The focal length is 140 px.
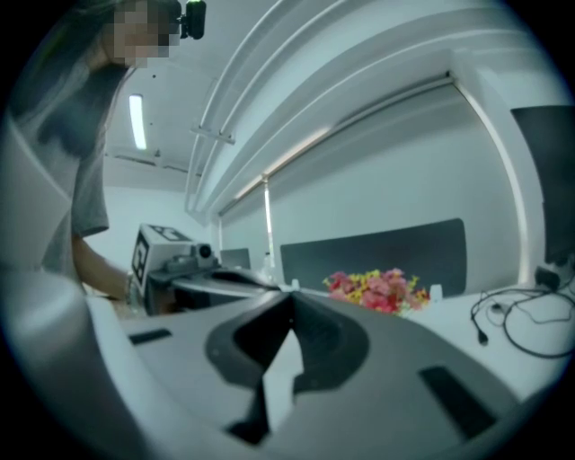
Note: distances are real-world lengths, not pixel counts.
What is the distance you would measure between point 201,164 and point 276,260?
266.1 cm

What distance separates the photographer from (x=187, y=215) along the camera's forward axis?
274.1 centimetres

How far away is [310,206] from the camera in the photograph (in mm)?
948

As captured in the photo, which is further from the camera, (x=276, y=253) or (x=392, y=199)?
(x=276, y=253)

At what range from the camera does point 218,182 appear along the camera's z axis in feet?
5.674

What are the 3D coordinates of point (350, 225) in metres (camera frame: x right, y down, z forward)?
(0.351, -0.012, 0.737)

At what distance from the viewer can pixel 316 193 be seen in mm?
907

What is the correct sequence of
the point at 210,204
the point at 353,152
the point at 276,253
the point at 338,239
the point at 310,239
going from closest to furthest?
the point at 338,239, the point at 353,152, the point at 310,239, the point at 276,253, the point at 210,204

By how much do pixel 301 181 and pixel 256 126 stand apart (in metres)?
0.627

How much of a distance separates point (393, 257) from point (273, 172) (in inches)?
46.44

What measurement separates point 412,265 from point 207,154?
3056 mm

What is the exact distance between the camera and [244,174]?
1398 millimetres

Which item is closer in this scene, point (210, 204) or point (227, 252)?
point (227, 252)

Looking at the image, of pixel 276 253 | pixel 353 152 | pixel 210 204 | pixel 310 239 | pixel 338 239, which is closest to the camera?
pixel 338 239

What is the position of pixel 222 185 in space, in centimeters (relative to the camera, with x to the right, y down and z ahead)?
(-97.4, -61.9, 180.7)

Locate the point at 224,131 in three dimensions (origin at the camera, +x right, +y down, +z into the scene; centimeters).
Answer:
(-56.3, -83.4, 96.0)

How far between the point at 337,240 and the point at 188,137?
2.889 m

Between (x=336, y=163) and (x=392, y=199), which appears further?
(x=336, y=163)

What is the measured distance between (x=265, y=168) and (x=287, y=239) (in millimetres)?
751

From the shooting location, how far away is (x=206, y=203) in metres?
2.307

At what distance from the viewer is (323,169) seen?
86.1 centimetres

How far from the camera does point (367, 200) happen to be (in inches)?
26.24

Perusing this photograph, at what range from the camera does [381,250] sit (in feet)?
1.306
